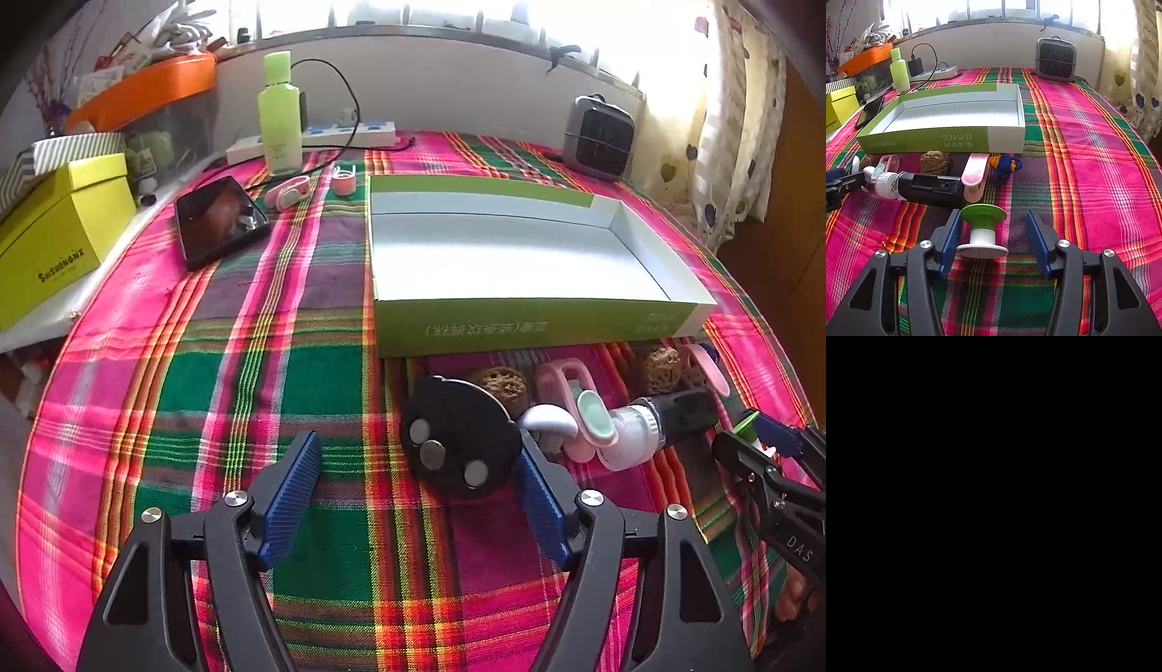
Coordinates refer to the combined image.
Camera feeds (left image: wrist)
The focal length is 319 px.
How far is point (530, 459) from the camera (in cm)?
9.4
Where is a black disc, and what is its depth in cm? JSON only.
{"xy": [457, 445], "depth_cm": 10.4}
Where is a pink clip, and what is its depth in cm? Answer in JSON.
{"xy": [561, 379], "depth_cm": 12.2}
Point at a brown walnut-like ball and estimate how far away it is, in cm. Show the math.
Pixel: (499, 381)
Endpoints: (486, 368), (528, 406)
Span in pixels = √((528 − 486)² + (406 − 368)²) = 57 px
Actual span ≈ 2.2 cm
Distance = focal length × actual span / span in pixels = 319 × 2.2 / 57 = 12.3 cm
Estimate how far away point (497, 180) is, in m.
0.219
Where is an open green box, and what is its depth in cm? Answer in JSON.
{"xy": [532, 322], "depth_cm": 13.9}
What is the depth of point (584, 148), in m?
0.358
